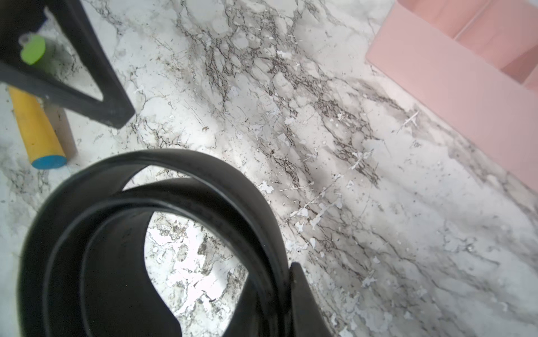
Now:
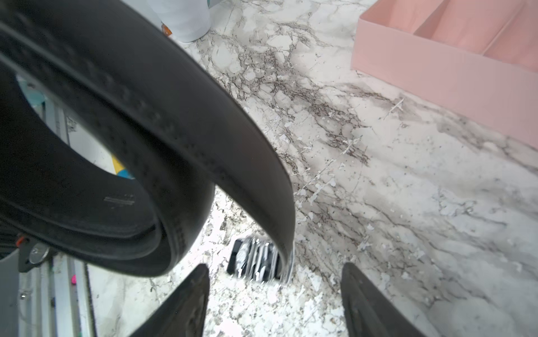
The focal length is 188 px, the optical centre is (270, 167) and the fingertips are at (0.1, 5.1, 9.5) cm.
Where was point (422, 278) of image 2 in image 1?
[423, 318]
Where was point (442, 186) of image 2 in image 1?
[448, 218]
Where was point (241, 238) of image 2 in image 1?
[226, 266]
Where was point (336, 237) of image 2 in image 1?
[340, 270]
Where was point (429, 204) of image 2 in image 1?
[435, 237]
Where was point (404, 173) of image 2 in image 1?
[413, 201]
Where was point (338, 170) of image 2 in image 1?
[345, 188]
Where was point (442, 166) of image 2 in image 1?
[449, 197]
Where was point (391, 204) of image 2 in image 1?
[398, 234]
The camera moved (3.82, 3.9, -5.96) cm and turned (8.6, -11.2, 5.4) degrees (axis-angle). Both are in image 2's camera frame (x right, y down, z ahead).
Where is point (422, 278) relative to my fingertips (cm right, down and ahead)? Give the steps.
In image 1: (423, 318)
Lens distortion: small
Without the rotation = (423, 318) rotated by (-8.6, 11.2, -5.4) degrees = (558, 396)
Shift in x = 558 - 422 = 136 px
Pixels from centre = 558 - 270 = 288 px
Depth = (focal length · move right - pixels from centre · move ahead) / shift = (188 · 3.82 - 288 · (-5.96)) / 136 = (718.16 - (-1716.48)) / 136 = 2434.64 / 136 = 17.9 cm
Right of the camera ≈ 14.5 cm
Down from the camera ≈ 9.9 cm
Offset = (right, down, depth) - fingertips = (14.5, 9.9, 17.9) - (0.1, 5.1, 9.5) = (14.4, 4.8, 8.4) cm
If I closed now, would that point be between the fingertips? no
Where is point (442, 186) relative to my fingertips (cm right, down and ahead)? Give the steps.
In image 1: (448, 218)
Lens distortion: small
Without the rotation = (448, 218) rotated by (-8.6, 11.2, -5.4) degrees = (557, 243)
Shift in x = 557 - 442 = 115 px
Pixels from centre = 557 - 270 = 287 px
Depth = (focal length · move right - pixels from centre · move ahead) / shift = (188 · 3.82 - 287 · (-5.96)) / 115 = (718.16 - (-1710.52)) / 115 = 2428.68 / 115 = 21.1 cm
Right of the camera = (x - centre x) · depth / focal length = (442 - 270) · 21.1 / 188 = 19.3 cm
Down from the camera = (y - centre y) · depth / focal length = (186 - 167) · 21.1 / 188 = 2.1 cm
Offset = (right, down, depth) - fingertips = (19.3, 2.1, 21.1) - (0.1, 5.1, 9.5) = (19.2, -3.0, 11.6) cm
If I closed now, would that point be between the fingertips? no
